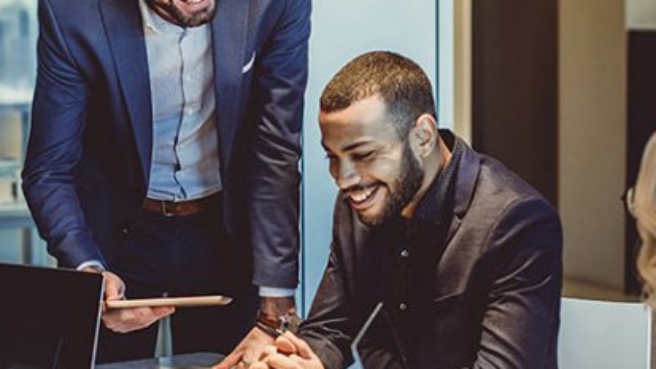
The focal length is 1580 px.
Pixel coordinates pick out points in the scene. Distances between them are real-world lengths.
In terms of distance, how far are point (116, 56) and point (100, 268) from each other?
48 centimetres

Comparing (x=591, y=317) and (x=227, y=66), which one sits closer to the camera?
(x=591, y=317)

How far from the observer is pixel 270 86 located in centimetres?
359

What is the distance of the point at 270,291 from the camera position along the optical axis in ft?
11.4

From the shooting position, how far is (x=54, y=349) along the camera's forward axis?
2708 millimetres

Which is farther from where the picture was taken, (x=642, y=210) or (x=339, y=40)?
(x=339, y=40)

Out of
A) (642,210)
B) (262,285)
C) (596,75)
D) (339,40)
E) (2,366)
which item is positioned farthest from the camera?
(596,75)

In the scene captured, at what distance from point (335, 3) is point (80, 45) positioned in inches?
48.0

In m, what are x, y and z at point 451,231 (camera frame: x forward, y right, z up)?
(2.91, 0.23, -0.09)

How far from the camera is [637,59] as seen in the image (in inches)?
362

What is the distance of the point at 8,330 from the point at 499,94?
26.5ft

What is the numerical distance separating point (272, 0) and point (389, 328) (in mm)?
1455

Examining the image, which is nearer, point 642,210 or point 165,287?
point 642,210

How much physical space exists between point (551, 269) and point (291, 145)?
36.7 inches

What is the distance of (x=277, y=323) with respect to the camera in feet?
11.0

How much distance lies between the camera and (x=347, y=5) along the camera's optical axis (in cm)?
456

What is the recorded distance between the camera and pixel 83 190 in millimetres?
3558

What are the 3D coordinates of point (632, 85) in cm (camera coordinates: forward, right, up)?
(923, 178, 58)

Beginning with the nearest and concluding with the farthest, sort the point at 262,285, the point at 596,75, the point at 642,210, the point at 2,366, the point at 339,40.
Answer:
the point at 642,210 < the point at 2,366 < the point at 262,285 < the point at 339,40 < the point at 596,75

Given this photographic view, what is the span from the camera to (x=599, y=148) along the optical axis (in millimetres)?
9642

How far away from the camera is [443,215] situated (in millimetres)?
2930

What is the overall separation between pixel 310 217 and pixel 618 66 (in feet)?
17.0

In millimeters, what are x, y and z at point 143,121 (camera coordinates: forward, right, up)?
(3483, -406, 138)
